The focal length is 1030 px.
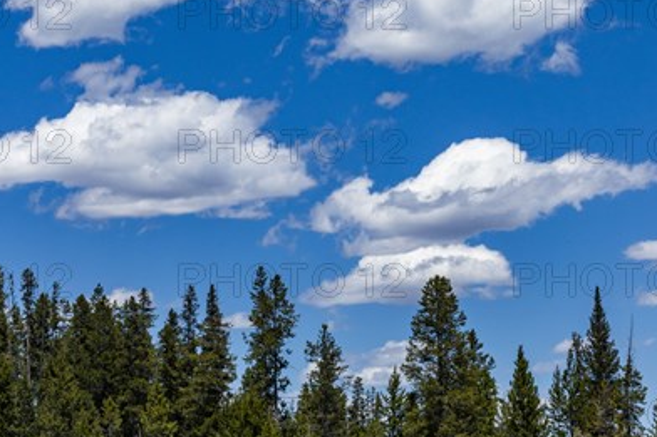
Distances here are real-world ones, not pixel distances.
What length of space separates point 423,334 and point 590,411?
22.2 m

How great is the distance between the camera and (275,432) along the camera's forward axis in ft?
209

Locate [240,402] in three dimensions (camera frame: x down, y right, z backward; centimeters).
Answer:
(1132, -539, -6335)

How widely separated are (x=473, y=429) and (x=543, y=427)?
3.63 m

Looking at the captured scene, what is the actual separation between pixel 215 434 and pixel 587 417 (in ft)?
85.5

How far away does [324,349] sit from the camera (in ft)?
203

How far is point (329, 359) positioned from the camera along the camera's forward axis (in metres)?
61.7

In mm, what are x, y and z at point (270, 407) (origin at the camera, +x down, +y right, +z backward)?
(13571, -4135, -73925)

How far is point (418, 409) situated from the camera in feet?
177

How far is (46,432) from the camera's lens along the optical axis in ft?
262

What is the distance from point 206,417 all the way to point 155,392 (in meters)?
6.01

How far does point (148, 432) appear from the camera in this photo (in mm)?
71565

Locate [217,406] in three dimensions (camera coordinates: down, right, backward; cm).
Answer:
(1434, -851, -7888)

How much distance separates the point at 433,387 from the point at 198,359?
31.1m

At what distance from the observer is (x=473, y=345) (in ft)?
182

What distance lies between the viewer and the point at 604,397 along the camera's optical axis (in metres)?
64.9

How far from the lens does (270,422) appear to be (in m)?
64.2
